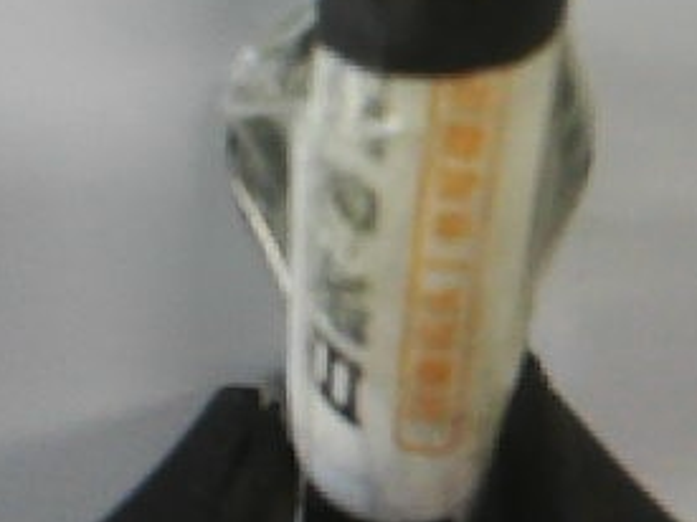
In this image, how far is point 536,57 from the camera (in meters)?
0.083

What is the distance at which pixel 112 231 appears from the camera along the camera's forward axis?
11.9 centimetres

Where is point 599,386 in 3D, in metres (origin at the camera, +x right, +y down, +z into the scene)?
(0.026, 0.013, 0.129)

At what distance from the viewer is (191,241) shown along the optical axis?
0.119 m

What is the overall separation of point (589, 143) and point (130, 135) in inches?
1.62

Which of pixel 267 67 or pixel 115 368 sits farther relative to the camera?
pixel 115 368

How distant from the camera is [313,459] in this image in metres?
0.104

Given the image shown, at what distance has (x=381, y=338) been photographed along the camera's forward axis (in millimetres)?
94

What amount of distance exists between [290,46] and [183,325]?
35 mm

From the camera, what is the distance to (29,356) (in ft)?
0.418

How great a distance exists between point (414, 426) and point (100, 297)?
0.040m

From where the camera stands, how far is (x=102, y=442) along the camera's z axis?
0.134 metres

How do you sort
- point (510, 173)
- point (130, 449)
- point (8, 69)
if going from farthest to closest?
1. point (130, 449)
2. point (8, 69)
3. point (510, 173)

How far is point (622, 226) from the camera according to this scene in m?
0.117

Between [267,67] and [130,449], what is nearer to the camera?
[267,67]

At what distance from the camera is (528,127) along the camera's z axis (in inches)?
3.40

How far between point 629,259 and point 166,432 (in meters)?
0.052

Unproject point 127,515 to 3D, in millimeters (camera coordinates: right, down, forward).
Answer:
(-16, 18, 91)

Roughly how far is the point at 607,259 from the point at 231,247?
0.118ft

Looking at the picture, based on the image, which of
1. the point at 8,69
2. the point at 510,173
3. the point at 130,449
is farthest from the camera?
the point at 130,449

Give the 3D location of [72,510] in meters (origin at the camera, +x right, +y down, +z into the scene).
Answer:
(-0.030, 0.027, 0.140)

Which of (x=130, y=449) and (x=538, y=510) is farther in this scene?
(x=130, y=449)
